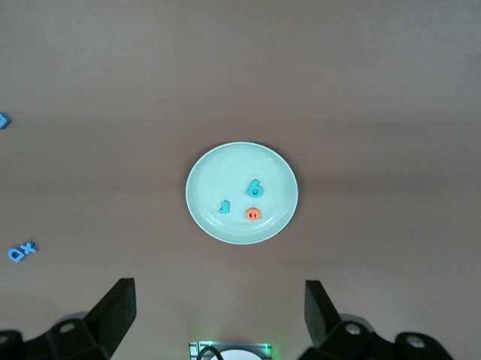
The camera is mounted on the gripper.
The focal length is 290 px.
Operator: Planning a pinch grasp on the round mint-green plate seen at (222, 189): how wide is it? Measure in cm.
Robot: I'd say 19.7cm.
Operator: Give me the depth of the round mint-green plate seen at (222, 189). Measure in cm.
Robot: Approximately 53.1cm.
